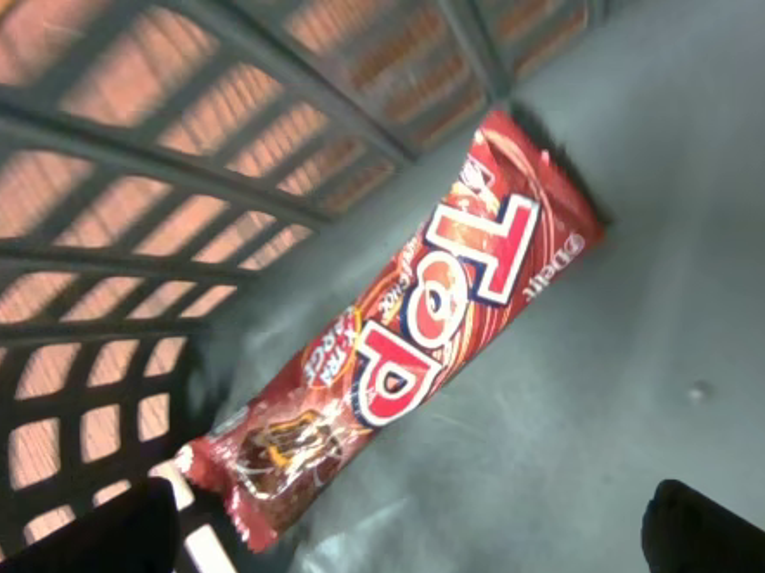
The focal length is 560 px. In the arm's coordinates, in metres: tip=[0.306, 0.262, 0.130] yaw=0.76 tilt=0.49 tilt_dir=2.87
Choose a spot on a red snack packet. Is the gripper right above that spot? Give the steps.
Red snack packet: pixel (509, 227)
Spot straight below the gripper: (486, 394)
Error right in the image ≈ 0.010 m
Error up in the image ≈ 0.057 m
Image right, in the arm's axes = (cos(yaw), sin(yaw)) = (cos(0.76), sin(0.76)) = (0.725, 0.689)
Image up, in the arm's axes = (-sin(yaw), cos(yaw)) = (-0.689, 0.725)
Move = error right · image right + error up · image up = 0.010 · (0.725, 0.689) + 0.057 · (-0.689, 0.725) = (-0.032, 0.048) m
Goal = tip + move = (0.306, 0.262) + (-0.032, 0.048) = (0.274, 0.310) m
Distance to move = √((-0.032)² + 0.048²) = 0.058 m
Lined up (within 0.02 m)? 0.058 ≥ 0.02, so no
